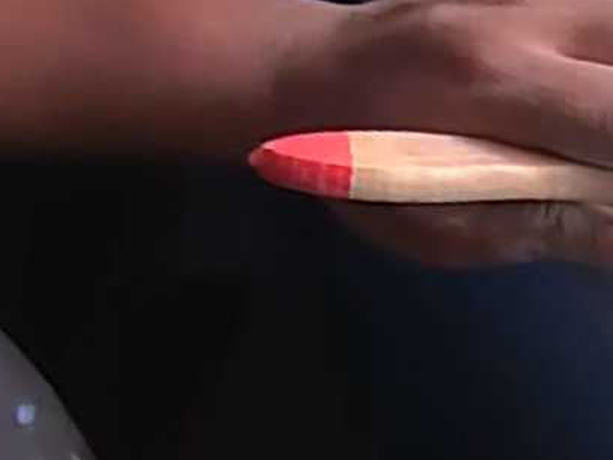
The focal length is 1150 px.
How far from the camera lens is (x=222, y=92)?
347 mm

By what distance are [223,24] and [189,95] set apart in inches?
0.94

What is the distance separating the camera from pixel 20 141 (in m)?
0.385

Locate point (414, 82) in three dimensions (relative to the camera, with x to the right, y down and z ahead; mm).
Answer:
(28, -37, 291)

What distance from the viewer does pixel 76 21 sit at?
35.7 centimetres

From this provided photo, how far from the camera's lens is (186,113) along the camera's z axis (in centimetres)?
35.7

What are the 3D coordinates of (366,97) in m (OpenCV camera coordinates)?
(0.016, -0.034, 0.299)

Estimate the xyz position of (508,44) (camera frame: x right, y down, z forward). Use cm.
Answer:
(5.0, -4.6, 28.4)

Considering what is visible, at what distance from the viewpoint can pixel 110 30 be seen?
1.164ft

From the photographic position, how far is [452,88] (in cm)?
28.3

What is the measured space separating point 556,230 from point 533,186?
16 mm

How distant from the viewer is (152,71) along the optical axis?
0.353 m

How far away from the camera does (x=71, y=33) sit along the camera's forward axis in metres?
0.357

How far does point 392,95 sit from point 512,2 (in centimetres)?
4.0

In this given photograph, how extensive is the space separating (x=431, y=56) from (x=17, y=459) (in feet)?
0.612

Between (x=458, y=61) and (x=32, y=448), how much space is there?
0.195m

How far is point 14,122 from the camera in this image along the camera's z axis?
1.242 feet
